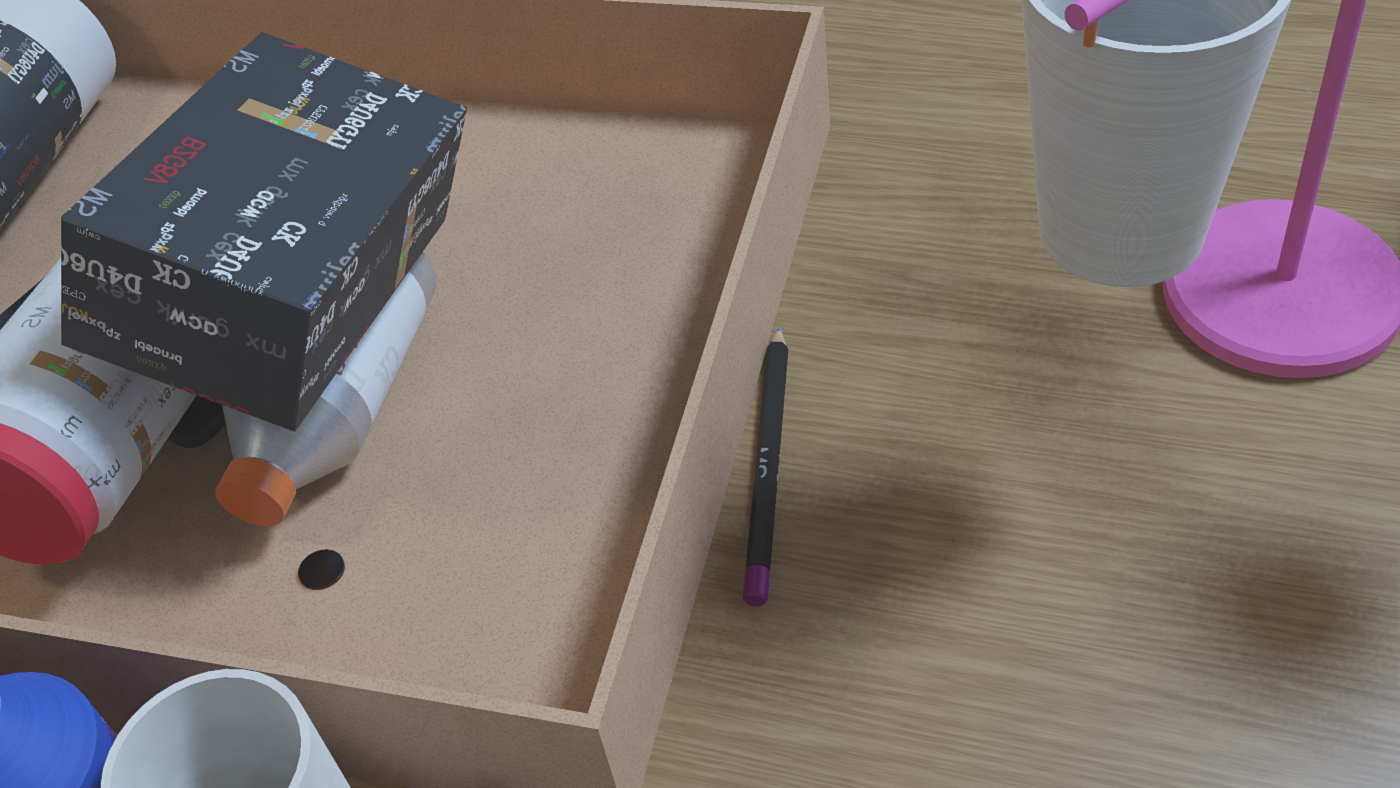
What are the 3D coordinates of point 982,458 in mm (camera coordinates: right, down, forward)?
(121, 28, 676)

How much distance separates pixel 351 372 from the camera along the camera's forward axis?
2.220ft

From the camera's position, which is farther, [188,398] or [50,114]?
[50,114]

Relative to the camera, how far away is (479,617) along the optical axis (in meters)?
0.65

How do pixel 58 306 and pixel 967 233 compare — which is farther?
pixel 967 233

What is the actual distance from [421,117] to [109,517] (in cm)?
21.2

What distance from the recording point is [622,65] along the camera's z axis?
2.703 feet

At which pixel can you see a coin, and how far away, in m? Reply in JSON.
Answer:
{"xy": [321, 569], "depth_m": 0.668}

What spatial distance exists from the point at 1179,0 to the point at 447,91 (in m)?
0.46

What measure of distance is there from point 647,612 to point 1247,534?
0.25m

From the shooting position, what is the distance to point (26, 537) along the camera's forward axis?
2.113 feet

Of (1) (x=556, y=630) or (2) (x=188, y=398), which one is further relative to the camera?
(2) (x=188, y=398)

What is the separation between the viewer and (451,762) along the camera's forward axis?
575 mm

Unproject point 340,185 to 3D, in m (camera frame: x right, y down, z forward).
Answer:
(-0.143, -0.083, 0.629)

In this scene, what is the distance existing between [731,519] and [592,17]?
0.29 meters

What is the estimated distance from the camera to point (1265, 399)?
68.0 centimetres

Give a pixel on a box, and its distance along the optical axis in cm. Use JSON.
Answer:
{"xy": [259, 229], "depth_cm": 59.5}

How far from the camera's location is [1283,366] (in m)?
0.68

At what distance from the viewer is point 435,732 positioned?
1.833 feet
